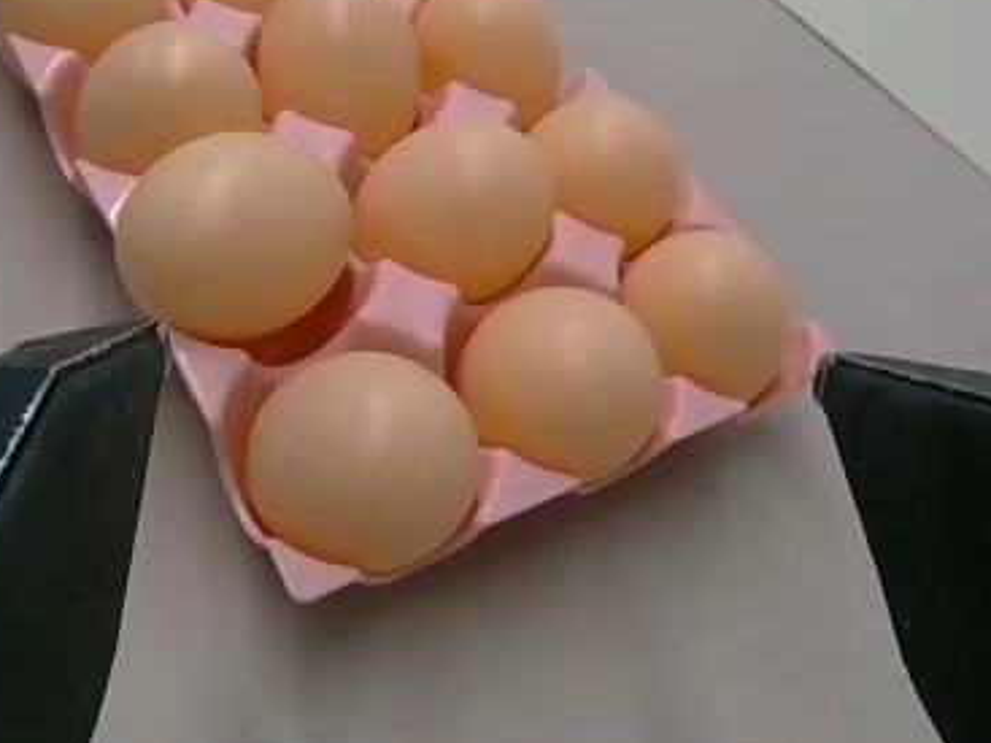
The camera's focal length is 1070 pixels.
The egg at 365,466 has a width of 4.0 cm.
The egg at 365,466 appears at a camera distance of 17.7 cm.
